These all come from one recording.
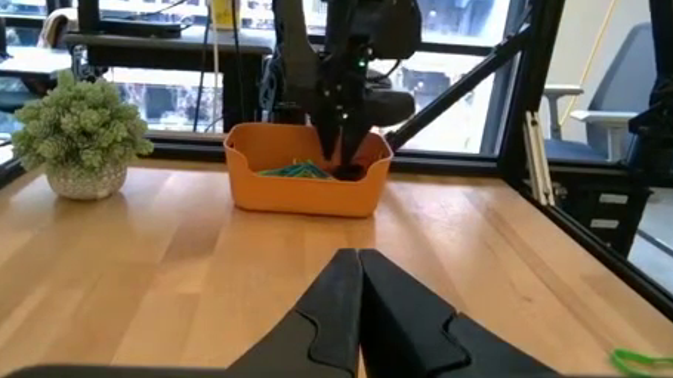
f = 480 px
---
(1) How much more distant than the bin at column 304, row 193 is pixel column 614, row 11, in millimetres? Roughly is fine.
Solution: 2078 mm
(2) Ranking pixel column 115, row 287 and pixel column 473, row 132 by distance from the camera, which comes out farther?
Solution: pixel column 473, row 132
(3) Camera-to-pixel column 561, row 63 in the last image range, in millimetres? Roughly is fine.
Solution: 2729 mm
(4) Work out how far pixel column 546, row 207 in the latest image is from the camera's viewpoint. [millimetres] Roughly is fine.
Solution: 687 mm
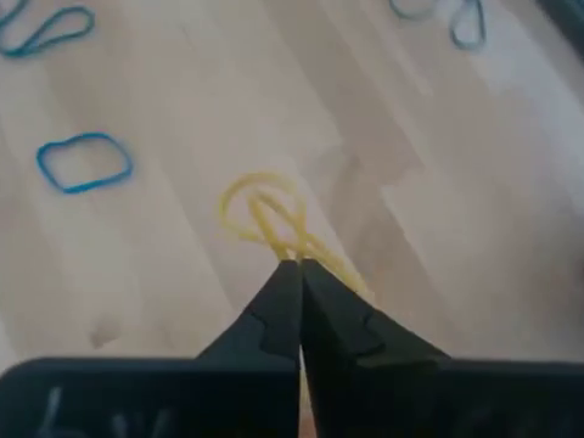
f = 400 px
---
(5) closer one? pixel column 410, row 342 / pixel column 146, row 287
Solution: pixel column 410, row 342
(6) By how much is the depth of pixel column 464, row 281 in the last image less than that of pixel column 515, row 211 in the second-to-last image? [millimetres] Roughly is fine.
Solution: 357 mm
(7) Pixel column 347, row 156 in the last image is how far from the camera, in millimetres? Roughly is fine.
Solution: 319 mm
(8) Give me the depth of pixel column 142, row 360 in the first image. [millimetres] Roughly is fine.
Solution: 324 mm
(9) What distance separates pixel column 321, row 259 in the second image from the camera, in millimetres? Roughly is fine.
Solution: 296 mm
